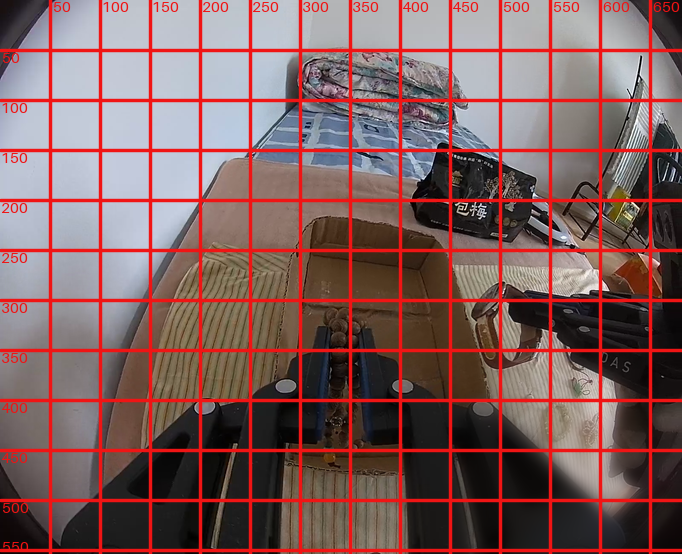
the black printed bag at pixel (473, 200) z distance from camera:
0.416 meters.
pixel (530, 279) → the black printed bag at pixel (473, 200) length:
0.180 meters.
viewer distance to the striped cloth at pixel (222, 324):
0.256 meters.
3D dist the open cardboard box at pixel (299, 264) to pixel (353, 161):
0.427 meters.
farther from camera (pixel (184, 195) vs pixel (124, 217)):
Pixel (184, 195).
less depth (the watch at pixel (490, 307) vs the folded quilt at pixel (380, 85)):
The watch.
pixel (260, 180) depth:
0.463 meters.
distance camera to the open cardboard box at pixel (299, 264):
0.280 meters.
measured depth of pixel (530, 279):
0.392 meters.
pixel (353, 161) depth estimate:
0.611 meters.
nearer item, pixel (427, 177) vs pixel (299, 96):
Pixel (427, 177).
